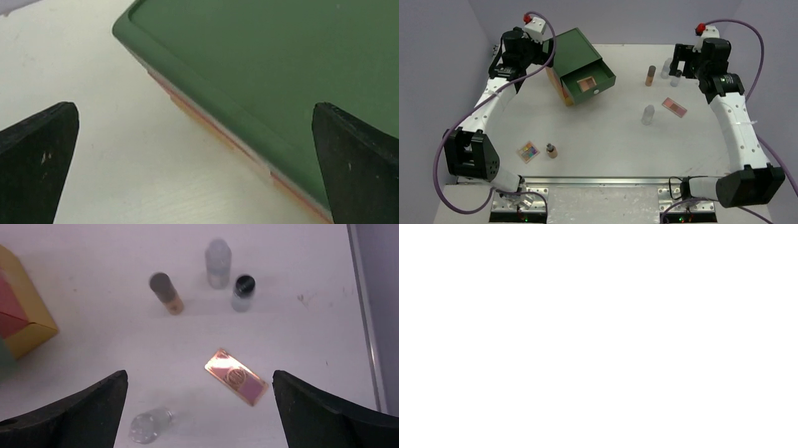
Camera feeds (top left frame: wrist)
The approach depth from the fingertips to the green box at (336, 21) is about 0.078 meters.
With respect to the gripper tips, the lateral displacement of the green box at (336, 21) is 0.078 meters to the right.
